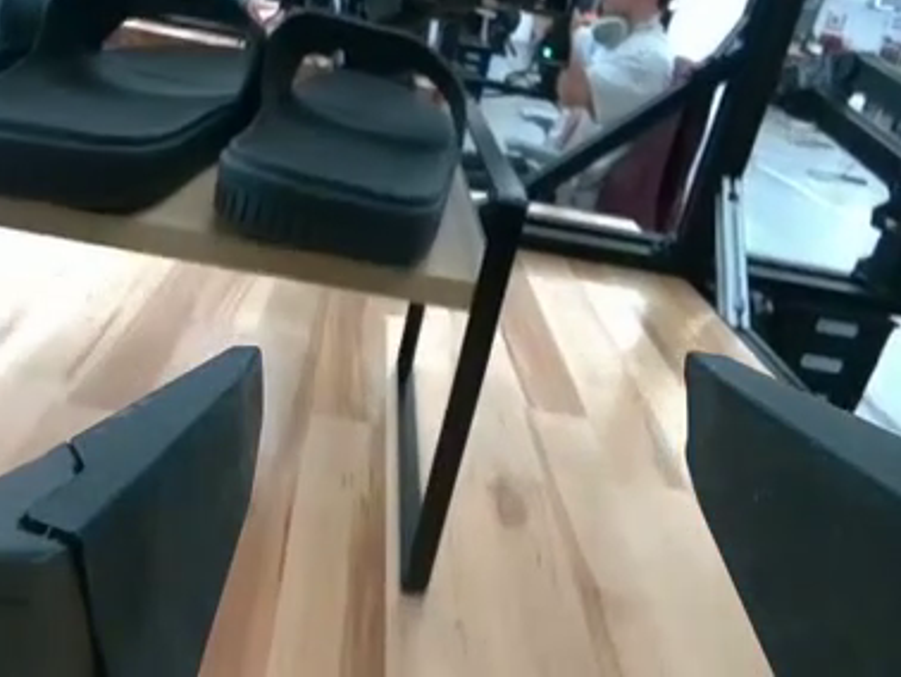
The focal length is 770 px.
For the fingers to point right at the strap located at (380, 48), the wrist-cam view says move up.
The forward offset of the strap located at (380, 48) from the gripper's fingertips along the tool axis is 28 centimeters.
